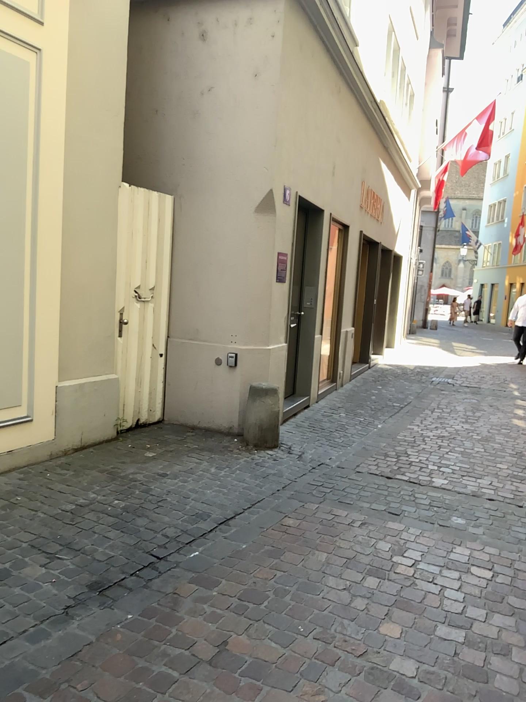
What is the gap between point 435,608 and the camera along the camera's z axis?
2674mm

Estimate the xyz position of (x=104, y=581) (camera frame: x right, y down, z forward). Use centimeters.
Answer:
(-74, 108, 272)

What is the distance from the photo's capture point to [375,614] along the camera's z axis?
2.59 meters

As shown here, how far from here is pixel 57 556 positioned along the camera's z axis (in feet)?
9.60

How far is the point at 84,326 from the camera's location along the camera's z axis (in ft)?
15.2

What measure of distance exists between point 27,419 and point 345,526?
7.58 ft

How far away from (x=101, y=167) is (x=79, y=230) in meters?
0.56

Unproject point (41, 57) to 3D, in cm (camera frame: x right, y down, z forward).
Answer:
(-149, -195, 392)

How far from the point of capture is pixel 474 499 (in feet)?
13.7

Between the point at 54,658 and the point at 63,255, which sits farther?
the point at 63,255

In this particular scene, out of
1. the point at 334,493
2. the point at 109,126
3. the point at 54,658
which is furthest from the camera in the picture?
the point at 109,126

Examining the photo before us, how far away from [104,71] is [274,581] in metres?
3.89

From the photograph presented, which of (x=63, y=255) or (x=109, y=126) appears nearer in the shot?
(x=63, y=255)

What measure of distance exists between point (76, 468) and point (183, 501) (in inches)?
35.8

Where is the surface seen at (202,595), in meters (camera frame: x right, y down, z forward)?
(-0.28, 1.11, 2.65)

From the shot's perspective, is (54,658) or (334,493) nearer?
(54,658)

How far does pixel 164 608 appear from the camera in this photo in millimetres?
2523

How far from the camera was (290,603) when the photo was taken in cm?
262

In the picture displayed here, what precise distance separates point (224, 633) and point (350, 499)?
1.85m

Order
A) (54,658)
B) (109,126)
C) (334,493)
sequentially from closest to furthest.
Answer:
1. (54,658)
2. (334,493)
3. (109,126)

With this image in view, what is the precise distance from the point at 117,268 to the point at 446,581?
3.47 meters

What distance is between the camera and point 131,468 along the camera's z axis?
4285mm

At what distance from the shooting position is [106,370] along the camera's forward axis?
16.1 feet
